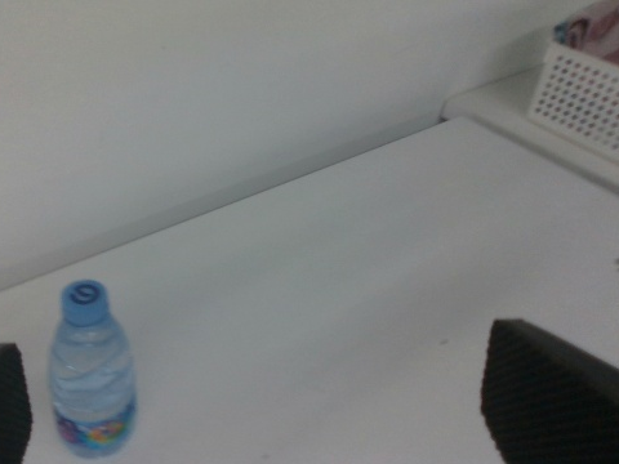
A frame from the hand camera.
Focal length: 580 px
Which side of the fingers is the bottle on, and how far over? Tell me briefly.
Compared with the fingertips, the bottle sits off to the side by 4.1in left.
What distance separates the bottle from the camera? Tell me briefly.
The estimated depth of the bottle from the camera is 16.7in.
